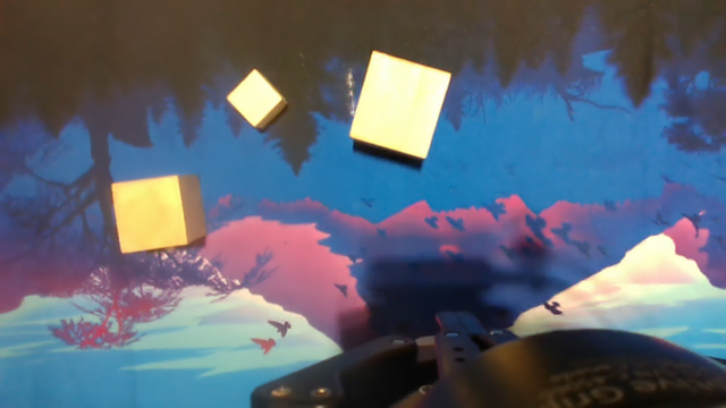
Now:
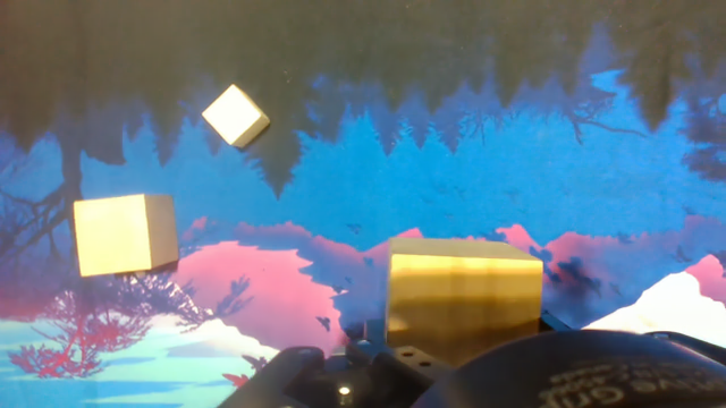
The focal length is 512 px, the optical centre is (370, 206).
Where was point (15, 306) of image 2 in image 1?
[51, 282]
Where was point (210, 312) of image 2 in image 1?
[237, 282]
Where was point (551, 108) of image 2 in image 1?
[546, 87]
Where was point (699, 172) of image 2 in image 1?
[676, 144]
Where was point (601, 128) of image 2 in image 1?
[591, 105]
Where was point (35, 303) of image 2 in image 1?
[72, 279]
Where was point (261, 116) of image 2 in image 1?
[281, 99]
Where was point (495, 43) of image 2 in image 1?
[494, 27]
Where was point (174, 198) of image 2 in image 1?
[199, 178]
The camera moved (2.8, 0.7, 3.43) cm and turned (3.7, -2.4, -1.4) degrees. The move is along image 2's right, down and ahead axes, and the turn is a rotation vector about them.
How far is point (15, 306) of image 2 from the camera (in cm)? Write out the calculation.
In image 1: (51, 282)
Lens distortion: small
Without the rotation = (51, 282) rotated by (-3.7, 2.4, 1.4) degrees = (75, 306)
Disparity in x = 75 - 15 = 60 px
Pixels from centre = 75 - 370 = -295 px
Depth = (focal length · move right - pixels from centre · move ahead) / disparity = (512 · 2.8 - (-295) · 3.43) / 60 = (1433.6 - (-1011.85)) / 60 = 2445.45 / 60 = 40.8 cm
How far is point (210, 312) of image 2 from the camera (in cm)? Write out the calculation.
In image 1: (237, 282)
Lens distortion: small
Without the rotation = (237, 282) rotated by (-3.7, 2.4, 1.4) degrees = (256, 312)
Disparity in x = 256 - 210 = 46 px
Pixels from centre = 256 - 370 = -114 px
Depth = (focal length · move right - pixels from centre · move ahead) / disparity = (512 · 2.8 - (-114) · 3.43) / 46 = (1433.6 - (-391.02)) / 46 = 1824.62 / 46 = 39.7 cm
